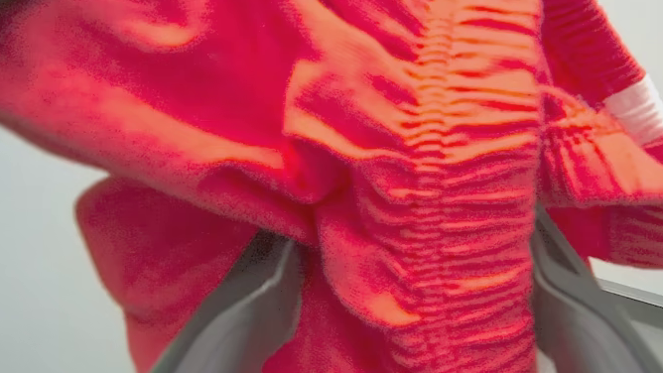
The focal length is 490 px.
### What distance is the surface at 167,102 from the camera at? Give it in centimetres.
approximately 8.7 centimeters

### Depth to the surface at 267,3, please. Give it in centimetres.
approximately 8.8 centimeters

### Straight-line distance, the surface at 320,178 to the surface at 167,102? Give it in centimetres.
approximately 2.9 centimeters

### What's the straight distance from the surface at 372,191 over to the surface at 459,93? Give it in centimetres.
approximately 2.2 centimeters

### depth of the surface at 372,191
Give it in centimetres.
approximately 8.0 centimeters

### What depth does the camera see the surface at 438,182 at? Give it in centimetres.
approximately 7.7 centimeters

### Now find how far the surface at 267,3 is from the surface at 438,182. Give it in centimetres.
approximately 4.4 centimeters

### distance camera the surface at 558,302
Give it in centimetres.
approximately 7.6 centimeters

